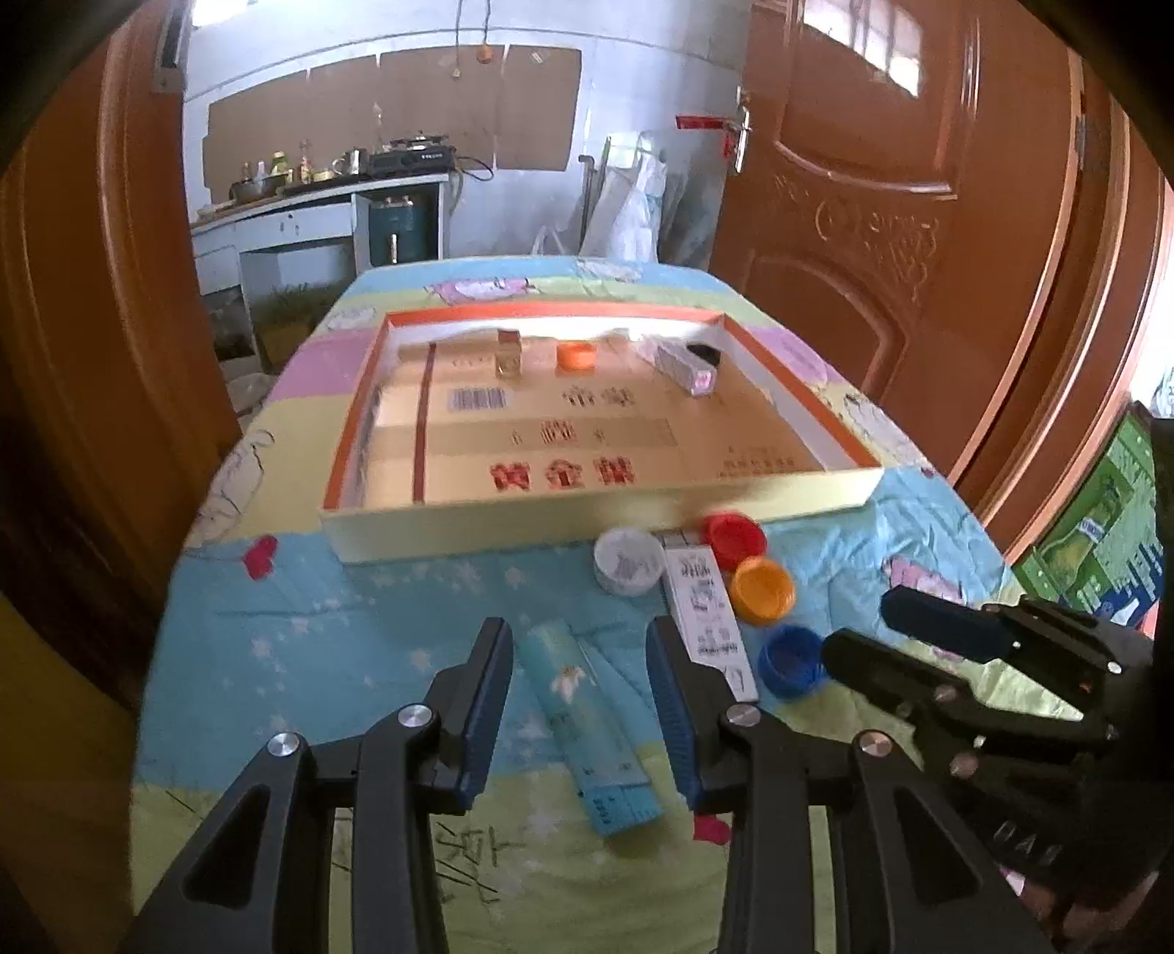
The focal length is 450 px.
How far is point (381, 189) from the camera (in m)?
1.18
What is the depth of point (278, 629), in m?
0.15
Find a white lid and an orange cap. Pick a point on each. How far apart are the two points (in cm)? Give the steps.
White lid: at (629, 558), depth ≈ 19.1 cm
Orange cap: at (760, 588), depth ≈ 18.6 cm
Difference across the image ≈ 6.0 cm
Depth difference = 19.1 − 18.6 = 0.5 cm
Straight-line distance = √(difference across the image² + depth difference²) = √(6.0² + 0.5²) = 6.0 cm
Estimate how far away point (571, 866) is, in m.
0.11
